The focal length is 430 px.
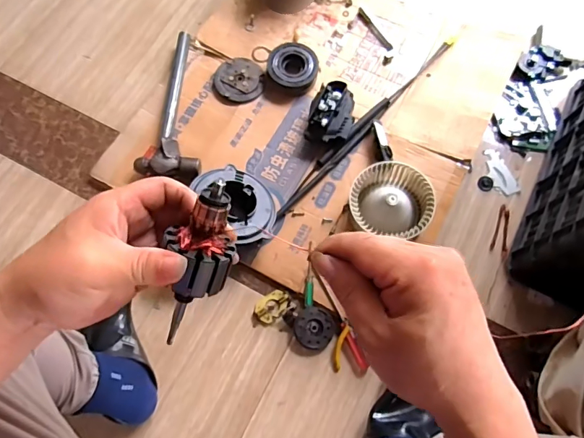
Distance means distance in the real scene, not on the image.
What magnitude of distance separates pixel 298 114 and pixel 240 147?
14.0cm

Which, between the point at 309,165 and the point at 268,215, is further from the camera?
the point at 309,165

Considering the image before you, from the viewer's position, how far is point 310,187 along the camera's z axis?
826mm

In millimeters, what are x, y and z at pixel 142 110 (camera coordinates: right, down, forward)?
(-307, -221, 881)

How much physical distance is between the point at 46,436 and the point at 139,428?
398 mm

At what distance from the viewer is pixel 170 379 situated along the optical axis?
729mm

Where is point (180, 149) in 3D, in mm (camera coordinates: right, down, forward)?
(-216, -133, 831)

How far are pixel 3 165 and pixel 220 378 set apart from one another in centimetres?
59.8

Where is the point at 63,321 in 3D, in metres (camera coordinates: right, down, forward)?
(-0.147, 0.066, 0.278)

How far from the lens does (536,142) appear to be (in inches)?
34.39

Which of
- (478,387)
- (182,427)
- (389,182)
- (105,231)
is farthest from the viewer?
(389,182)

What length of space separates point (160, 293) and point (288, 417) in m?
0.307

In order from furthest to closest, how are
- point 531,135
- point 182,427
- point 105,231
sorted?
point 531,135
point 182,427
point 105,231

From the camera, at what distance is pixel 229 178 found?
77.5 centimetres

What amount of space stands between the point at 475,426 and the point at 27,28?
116.5 cm

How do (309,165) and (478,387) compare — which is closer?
(478,387)

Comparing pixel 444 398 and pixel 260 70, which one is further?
pixel 260 70

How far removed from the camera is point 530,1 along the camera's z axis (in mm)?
999

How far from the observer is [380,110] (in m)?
0.862

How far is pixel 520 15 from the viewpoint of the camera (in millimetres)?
971

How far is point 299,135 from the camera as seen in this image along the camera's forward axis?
2.863ft

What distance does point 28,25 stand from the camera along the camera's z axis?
986 mm

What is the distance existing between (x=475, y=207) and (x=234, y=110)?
0.515 metres
